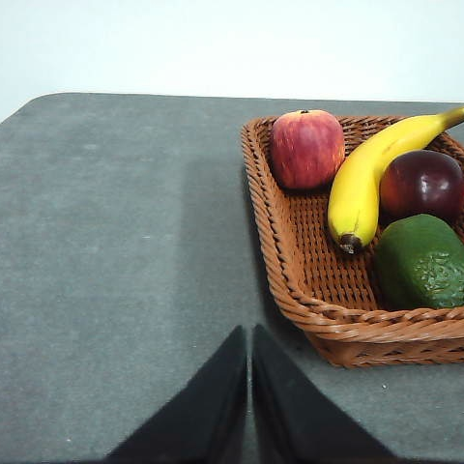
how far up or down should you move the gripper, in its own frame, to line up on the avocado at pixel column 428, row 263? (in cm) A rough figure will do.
Move the gripper 3 cm down.
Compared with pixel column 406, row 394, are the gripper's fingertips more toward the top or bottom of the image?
The gripper's fingertips are closer to the top edge than pixel column 406, row 394.
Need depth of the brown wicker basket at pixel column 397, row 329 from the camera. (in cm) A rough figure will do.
Roughly 21 cm from the viewpoint.
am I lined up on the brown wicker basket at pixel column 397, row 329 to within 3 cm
no
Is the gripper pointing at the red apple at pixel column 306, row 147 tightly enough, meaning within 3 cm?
no
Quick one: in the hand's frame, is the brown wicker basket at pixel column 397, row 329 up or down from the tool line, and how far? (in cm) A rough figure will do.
Go 4 cm down.
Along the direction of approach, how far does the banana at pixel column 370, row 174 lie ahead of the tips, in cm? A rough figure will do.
Still 25 cm.
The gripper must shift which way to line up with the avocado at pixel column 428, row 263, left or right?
Right for the avocado at pixel column 428, row 263.
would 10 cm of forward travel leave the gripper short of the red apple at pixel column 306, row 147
yes
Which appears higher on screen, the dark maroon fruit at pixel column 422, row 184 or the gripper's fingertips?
In the image, the dark maroon fruit at pixel column 422, row 184 appears higher than the gripper's fingertips.
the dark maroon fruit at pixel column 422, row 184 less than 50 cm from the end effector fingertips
yes
